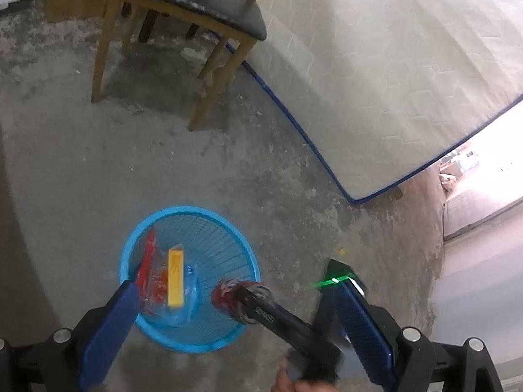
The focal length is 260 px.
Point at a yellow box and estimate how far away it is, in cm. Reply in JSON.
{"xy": [176, 282], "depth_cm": 49.3}
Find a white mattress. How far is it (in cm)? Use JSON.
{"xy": [405, 71], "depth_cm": 74.6}
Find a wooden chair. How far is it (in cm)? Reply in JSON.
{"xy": [190, 4], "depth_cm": 43.6}
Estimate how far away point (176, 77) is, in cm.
90.8
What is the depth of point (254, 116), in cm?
103.9
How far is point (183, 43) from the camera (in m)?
1.028
